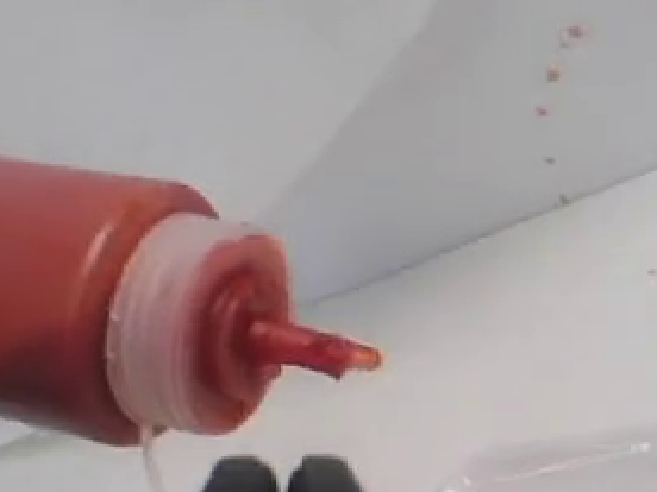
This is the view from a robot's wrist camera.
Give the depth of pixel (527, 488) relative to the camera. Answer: 19.3 inches
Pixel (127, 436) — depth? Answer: 10.7 inches
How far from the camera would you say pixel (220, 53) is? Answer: 22.1 inches
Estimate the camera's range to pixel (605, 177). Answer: 25.2 inches
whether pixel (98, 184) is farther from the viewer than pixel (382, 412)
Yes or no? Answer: no
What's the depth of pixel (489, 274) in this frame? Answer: 25.8 inches
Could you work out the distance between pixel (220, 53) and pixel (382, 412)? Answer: 8.1 inches
